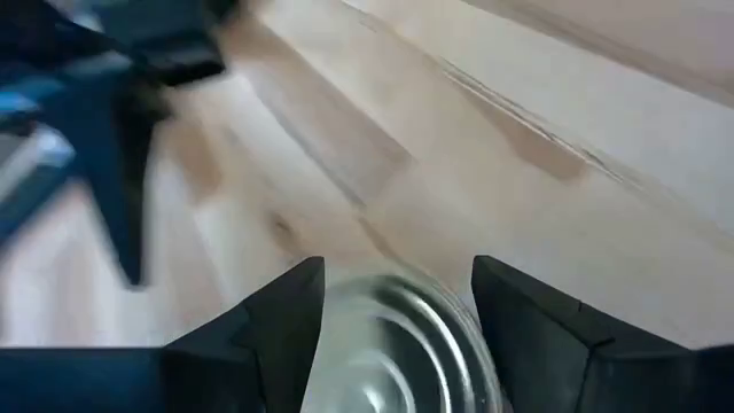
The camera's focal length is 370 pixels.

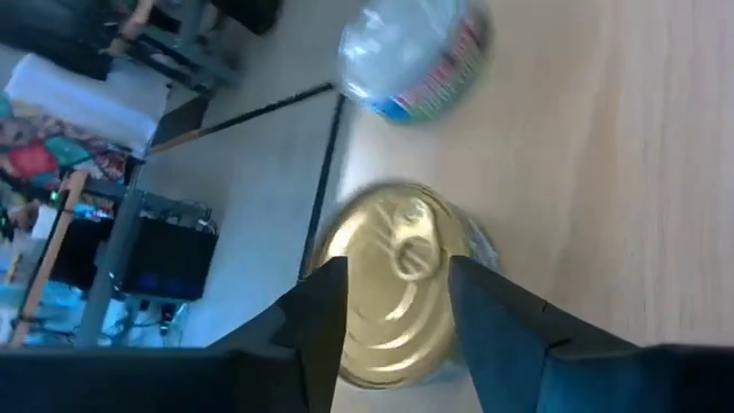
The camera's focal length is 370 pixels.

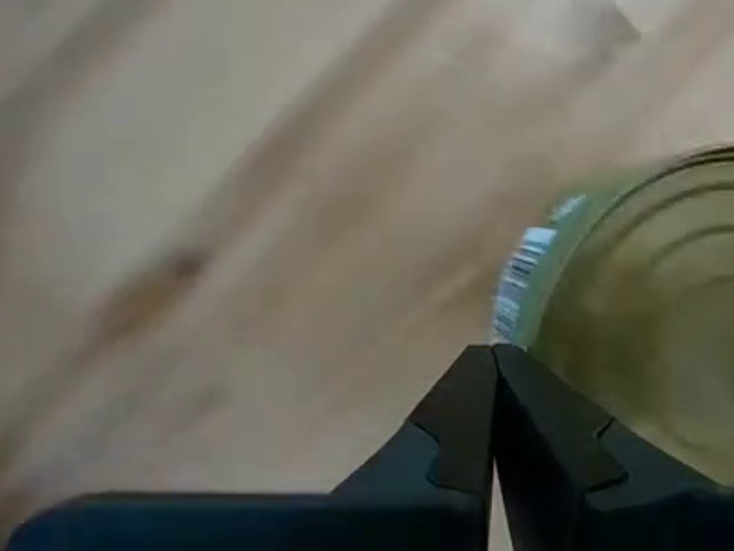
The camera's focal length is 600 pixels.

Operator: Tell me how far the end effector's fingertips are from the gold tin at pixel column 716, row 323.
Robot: 4.0 centimetres
